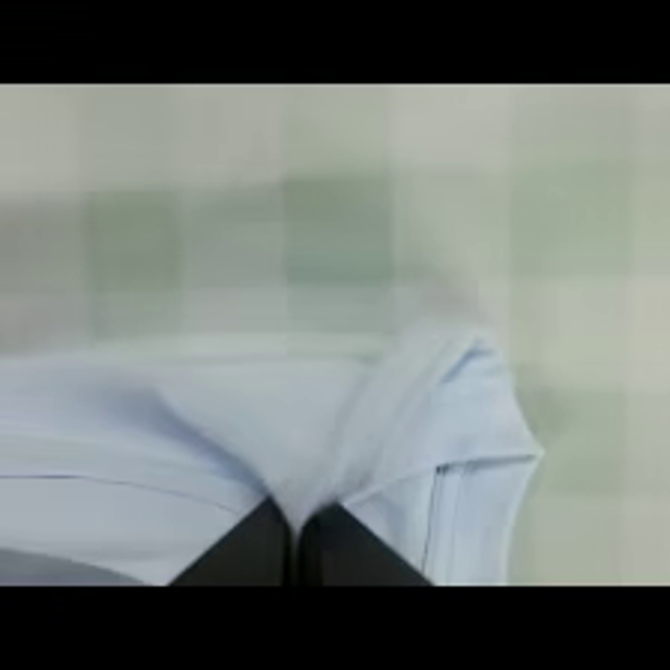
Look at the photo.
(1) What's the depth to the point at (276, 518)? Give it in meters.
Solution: 0.167 m
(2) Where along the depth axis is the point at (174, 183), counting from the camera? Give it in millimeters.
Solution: 273 mm
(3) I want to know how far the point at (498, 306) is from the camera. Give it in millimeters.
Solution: 261 mm
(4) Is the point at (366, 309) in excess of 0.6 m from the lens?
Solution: no
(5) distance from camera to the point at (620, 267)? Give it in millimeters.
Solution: 252 mm
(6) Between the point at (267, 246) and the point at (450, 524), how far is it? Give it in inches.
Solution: 5.1 in
